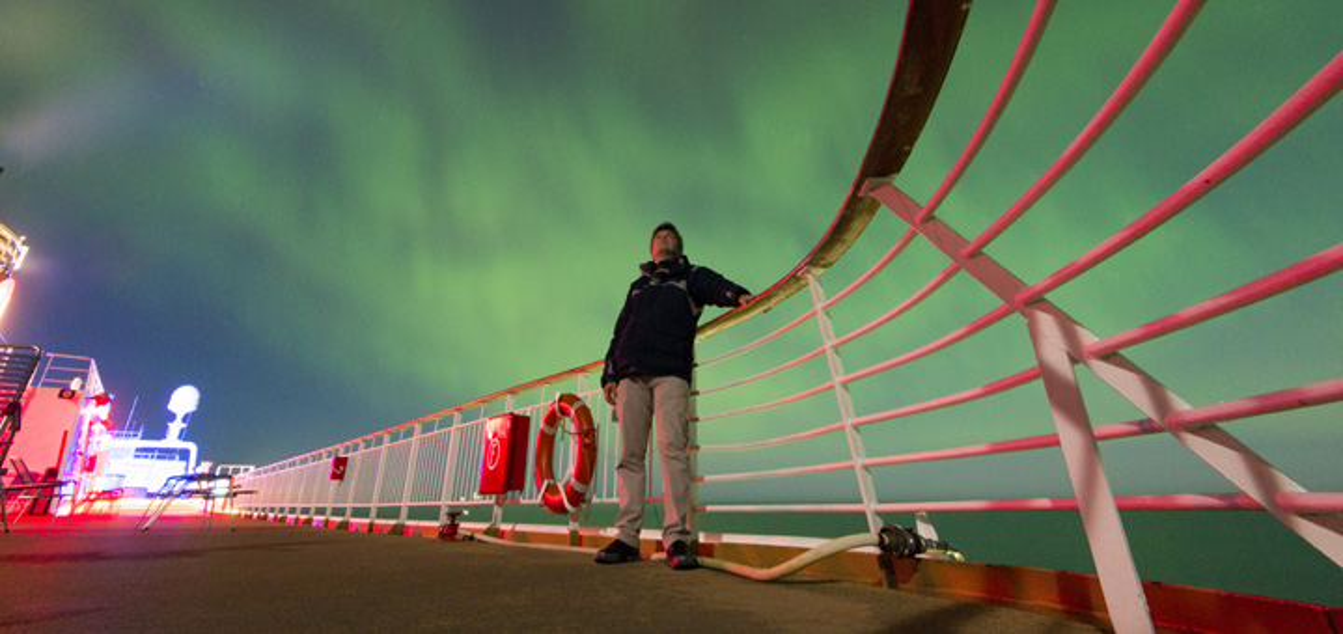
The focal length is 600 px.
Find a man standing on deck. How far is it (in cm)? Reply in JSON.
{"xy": [657, 390], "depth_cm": 296.3}
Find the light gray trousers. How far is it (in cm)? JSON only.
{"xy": [670, 454], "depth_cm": 279.1}
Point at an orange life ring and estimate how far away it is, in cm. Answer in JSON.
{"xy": [581, 455], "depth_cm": 367.6}
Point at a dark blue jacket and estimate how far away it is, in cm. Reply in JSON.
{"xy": [664, 319], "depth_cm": 304.9}
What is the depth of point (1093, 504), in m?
1.422
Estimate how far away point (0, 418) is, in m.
3.772
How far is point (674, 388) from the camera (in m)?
2.927
